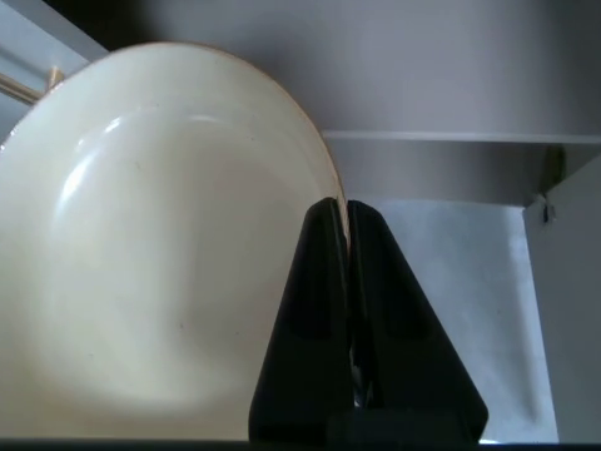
Camera-to-spot at pixel 205,351 range? No need to be exact.
Answer:
0.17 metres.
Camera-to-plate @ 152,238 range? No need to be exact.
Answer:
0.18 metres.
Camera-to-spot at pixel 145,129 range? No need to be exact.
Answer:
0.18 metres.
Camera-to-spot at pixel 549,293 range? No need to be exact.
Answer:
0.56 metres.
Camera-to-spot at pixel 369,89 range? No need to be exact.
Answer:
0.44 metres.
Camera-to-spot at pixel 25,217 range? No need to be exact.
Answer:
0.18 metres.
In this image, which is closer: the spot at pixel 477,360 or the spot at pixel 525,20?
Answer:
The spot at pixel 525,20.
So how far is the spot at pixel 205,351 from the spot at pixel 369,89? No need to be exact.
Answer:
0.35 metres.
